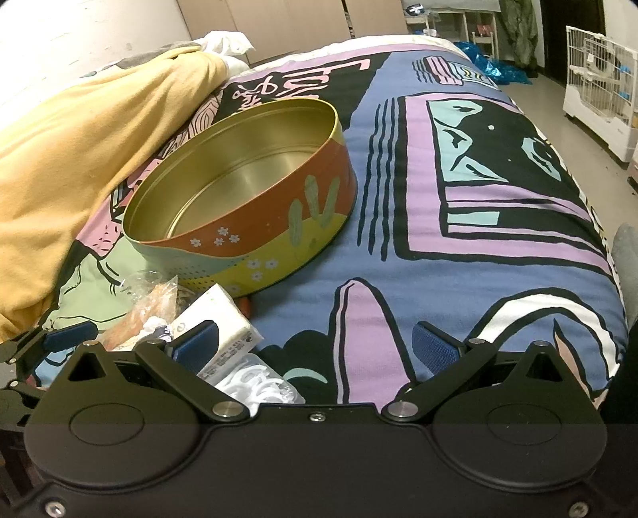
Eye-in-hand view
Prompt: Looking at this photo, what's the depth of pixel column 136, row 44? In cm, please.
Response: The camera is 126.9cm from pixel column 136, row 44.

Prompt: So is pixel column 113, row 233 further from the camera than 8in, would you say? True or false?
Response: True.

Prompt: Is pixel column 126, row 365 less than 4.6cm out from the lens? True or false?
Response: False.

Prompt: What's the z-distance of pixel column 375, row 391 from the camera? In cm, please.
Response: Estimated at 17.2cm.

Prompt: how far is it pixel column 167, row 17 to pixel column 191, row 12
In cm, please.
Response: About 22.1cm apart.

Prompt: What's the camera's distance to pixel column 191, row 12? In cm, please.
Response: It's roughly 161.7cm from the lens.

